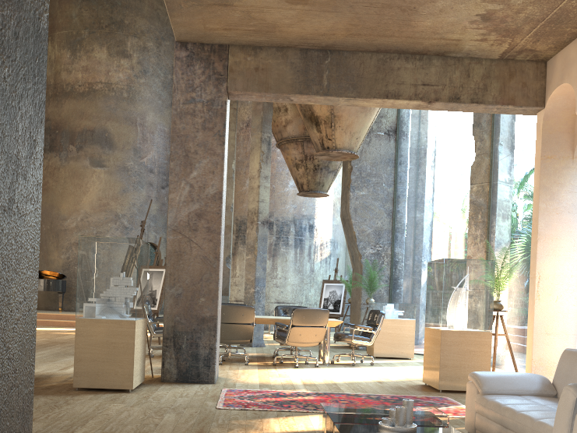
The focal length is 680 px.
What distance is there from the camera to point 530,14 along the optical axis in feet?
22.9

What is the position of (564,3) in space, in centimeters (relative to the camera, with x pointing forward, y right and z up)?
(671, 256, 195)

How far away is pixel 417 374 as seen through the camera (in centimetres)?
956

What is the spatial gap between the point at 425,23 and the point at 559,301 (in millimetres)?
3481

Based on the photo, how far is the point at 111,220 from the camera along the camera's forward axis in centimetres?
2115

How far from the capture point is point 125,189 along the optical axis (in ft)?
70.2

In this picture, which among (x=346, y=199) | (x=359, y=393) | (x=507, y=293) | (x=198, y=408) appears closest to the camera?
(x=198, y=408)

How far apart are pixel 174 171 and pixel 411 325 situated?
6118 millimetres

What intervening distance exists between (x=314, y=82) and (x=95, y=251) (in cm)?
3535

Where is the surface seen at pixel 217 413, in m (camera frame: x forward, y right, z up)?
(5.68, -0.60, -1.67)

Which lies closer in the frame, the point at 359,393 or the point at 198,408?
the point at 198,408

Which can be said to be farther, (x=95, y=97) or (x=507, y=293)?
(x=507, y=293)

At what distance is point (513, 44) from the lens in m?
7.72

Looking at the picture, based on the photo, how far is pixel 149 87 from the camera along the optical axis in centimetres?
2212

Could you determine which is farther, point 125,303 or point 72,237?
point 125,303

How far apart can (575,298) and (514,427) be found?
168 inches

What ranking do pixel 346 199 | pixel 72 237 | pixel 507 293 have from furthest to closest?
pixel 507 293
pixel 72 237
pixel 346 199

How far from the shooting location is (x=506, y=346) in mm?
26483

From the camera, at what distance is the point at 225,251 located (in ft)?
48.2

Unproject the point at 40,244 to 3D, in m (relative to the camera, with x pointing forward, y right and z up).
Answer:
(21.45, -7.80, -0.87)

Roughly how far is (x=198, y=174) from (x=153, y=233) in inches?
567

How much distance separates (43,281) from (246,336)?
11432mm

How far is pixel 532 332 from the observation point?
26.0 ft
